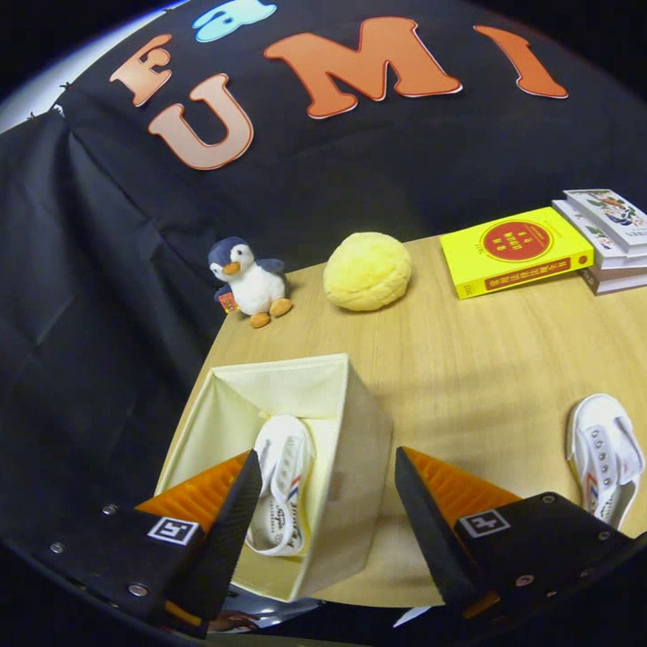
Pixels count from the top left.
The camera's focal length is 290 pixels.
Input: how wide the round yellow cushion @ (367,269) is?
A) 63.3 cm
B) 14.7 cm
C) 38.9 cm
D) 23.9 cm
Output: B
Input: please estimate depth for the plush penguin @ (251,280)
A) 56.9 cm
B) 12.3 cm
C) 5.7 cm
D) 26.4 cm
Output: A
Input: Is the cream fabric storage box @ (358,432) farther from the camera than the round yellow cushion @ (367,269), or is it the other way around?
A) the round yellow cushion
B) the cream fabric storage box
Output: A
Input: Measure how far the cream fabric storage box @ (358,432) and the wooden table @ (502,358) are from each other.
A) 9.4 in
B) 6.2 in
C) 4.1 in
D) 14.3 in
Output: A
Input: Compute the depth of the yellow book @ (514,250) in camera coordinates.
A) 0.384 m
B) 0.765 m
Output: A
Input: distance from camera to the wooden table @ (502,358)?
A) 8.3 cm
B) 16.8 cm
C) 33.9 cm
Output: C
